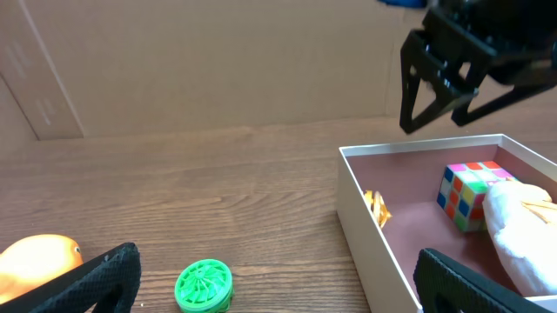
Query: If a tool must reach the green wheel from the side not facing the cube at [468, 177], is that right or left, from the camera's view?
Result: left
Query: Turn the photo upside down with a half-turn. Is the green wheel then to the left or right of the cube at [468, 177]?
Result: right
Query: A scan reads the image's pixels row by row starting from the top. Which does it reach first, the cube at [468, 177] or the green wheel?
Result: the cube
